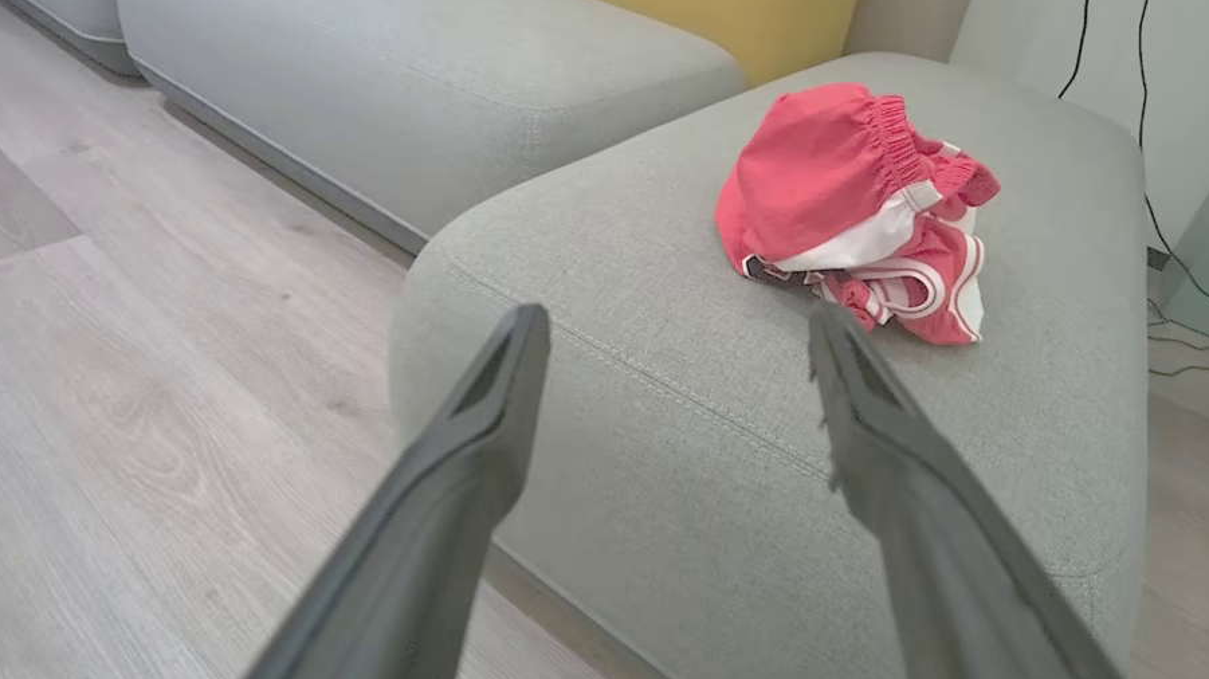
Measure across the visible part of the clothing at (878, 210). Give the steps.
Actual span ≈ 17.7 cm
Opposite edges: (741, 152), (983, 255)
Span in the image = √((983 − 741)² + (255 − 152)²) = 263 px
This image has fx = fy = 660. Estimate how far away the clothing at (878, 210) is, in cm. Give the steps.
Distance from the camera = focal length × actual span ÷ span in the image = 660 × 17.7 ÷ 263 = 44.4 cm
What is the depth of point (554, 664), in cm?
57.3
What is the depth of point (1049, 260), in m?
0.591
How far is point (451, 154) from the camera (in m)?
0.836
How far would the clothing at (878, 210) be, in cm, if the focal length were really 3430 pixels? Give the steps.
Distance from the camera = focal length × actual span ÷ span in the image = 3430 × 17.7 ÷ 263 = 230.8 cm
